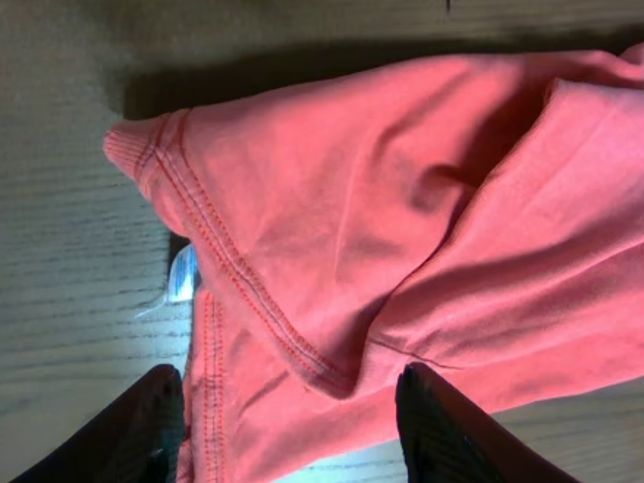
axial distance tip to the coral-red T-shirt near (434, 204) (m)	0.11
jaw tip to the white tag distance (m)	0.12
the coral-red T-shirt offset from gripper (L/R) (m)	0.06 to the right
